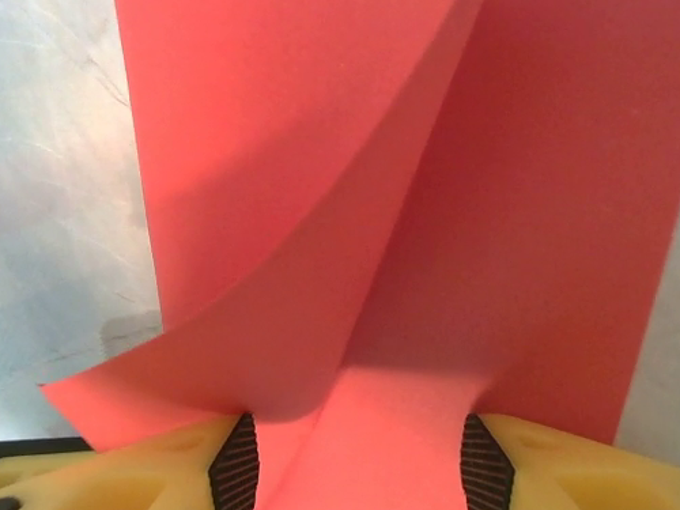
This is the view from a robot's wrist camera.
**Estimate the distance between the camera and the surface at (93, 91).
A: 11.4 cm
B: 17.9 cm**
A

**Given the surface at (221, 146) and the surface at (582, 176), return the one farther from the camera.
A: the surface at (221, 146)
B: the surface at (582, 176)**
A

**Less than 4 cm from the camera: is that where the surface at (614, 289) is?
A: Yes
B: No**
B

